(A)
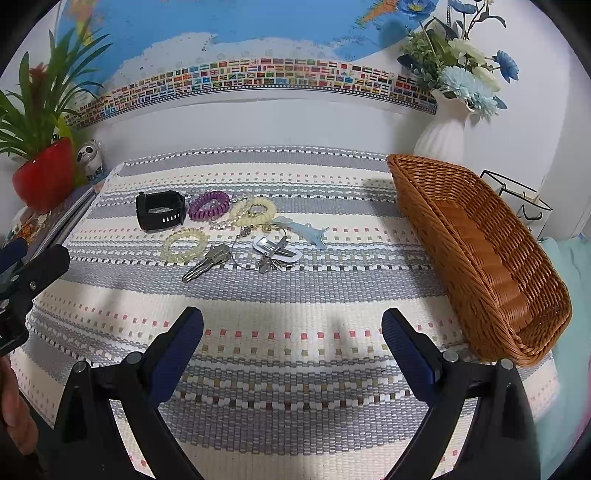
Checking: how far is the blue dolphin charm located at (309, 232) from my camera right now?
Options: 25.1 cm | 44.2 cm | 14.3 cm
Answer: 25.1 cm
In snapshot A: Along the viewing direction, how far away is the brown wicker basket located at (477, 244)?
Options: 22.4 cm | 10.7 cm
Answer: 22.4 cm
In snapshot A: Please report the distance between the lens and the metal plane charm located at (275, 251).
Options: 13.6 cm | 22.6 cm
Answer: 22.6 cm
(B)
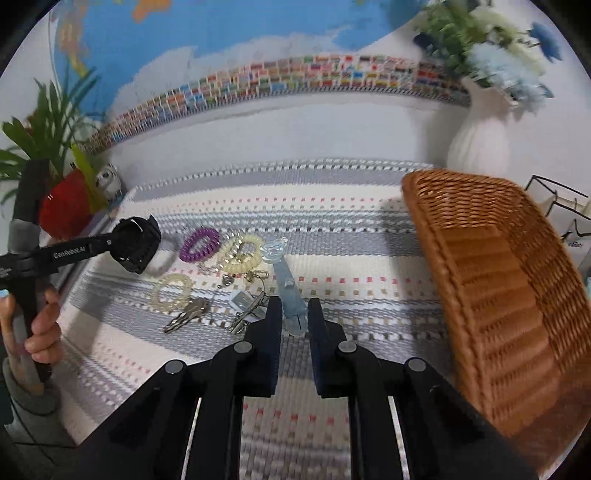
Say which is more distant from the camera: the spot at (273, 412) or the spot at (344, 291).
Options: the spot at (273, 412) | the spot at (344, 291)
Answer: the spot at (344, 291)
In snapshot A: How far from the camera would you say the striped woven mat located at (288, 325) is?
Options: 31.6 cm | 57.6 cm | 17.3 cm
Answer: 17.3 cm
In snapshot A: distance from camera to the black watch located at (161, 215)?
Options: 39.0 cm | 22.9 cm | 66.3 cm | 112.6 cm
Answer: 22.9 cm
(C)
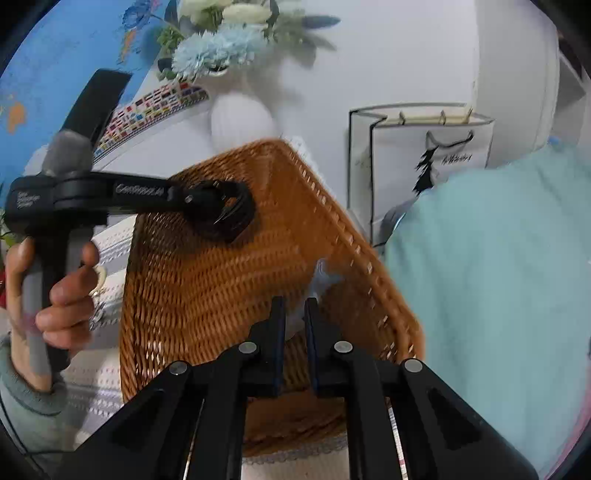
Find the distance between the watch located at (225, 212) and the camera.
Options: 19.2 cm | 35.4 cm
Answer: 19.2 cm
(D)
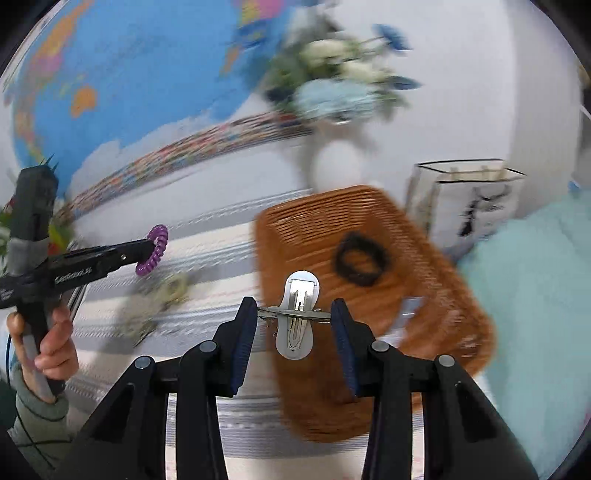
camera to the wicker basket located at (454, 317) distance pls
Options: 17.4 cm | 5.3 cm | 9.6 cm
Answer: 17.4 cm
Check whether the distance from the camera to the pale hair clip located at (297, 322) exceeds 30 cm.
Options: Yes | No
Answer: No
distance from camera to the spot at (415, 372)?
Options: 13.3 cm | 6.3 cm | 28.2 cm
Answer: 6.3 cm
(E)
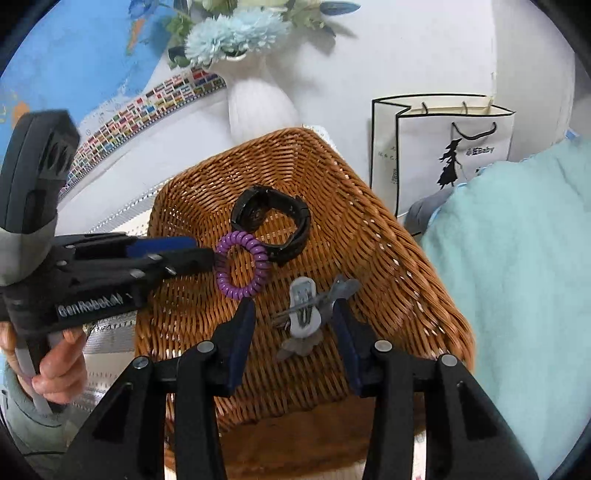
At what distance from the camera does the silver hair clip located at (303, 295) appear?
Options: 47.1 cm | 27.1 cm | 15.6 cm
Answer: 15.6 cm
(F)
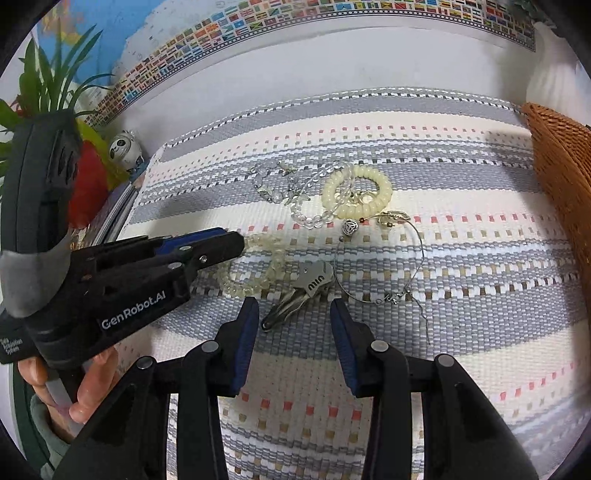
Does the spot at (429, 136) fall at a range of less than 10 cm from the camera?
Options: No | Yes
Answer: No
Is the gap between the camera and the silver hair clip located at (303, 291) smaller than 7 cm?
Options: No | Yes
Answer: No
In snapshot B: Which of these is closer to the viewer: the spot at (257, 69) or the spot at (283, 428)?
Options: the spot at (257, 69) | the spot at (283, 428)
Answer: the spot at (283, 428)
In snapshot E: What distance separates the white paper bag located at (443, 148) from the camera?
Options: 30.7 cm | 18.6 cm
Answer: 30.7 cm
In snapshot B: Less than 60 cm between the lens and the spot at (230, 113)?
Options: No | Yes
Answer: Yes
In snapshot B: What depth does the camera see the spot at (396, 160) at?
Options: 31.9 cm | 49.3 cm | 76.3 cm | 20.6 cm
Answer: 31.9 cm
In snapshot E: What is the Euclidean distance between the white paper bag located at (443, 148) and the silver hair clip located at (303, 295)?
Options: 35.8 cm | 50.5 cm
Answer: 35.8 cm
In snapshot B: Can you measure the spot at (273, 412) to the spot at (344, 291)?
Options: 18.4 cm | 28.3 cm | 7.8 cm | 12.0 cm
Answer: 12.0 cm
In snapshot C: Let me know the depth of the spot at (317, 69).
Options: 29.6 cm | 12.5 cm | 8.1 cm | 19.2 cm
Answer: 29.6 cm
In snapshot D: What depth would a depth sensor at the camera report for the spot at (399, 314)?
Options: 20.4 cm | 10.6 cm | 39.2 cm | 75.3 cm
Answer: 20.4 cm
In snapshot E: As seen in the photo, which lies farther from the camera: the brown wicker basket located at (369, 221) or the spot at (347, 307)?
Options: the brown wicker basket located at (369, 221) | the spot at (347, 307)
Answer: the brown wicker basket located at (369, 221)
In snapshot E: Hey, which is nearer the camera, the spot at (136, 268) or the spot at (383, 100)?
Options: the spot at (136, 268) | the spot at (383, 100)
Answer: the spot at (136, 268)
